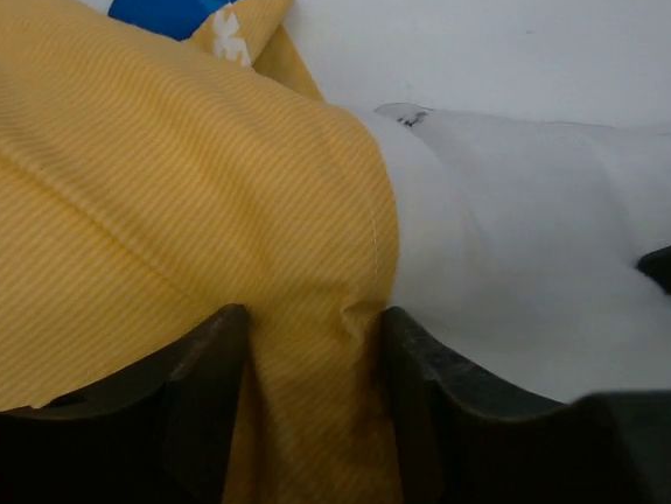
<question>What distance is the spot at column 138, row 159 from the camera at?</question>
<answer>5.7 inches</answer>
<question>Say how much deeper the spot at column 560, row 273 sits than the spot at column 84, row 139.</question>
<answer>1.3 inches</answer>
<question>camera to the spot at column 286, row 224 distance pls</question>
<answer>5.2 inches</answer>
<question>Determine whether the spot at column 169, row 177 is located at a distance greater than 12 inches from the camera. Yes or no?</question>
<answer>no</answer>
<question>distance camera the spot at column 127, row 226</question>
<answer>5.2 inches</answer>
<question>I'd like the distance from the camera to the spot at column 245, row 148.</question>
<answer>5.4 inches</answer>
